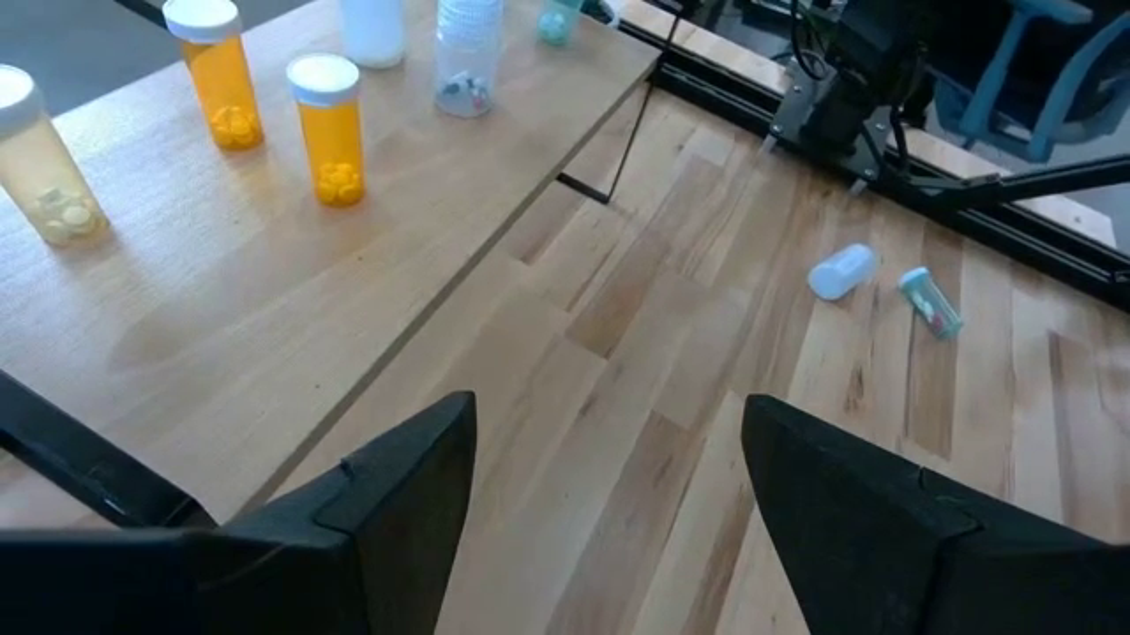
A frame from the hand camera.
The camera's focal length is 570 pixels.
Moving the pale yellow bottle near (45, 186) only sideways to close the gap with the white bottle near (375, 27), does it go left or right? Right
Swinging the camera right or left: which one points it more at the white bottle near (375, 27)? Left
Moving the pale yellow bottle near (45, 186) only sideways to close the gap with the small yellow bottle near (323, 76), does it go left or right? Right
If a point cloud filter discards everything nearer than a cutoff distance, which of the white bottle near (375, 27) or the pale yellow bottle near (45, 186) could survive while the other is cut? The white bottle
To slip past the small yellow bottle near (323, 76) without contact, should the gripper travel along the left or right part of the frame? Right
Considering only the pale yellow bottle near (45, 186) and the white bottle near (375, 27), is the pale yellow bottle near (45, 186) in the background or the foreground? The foreground
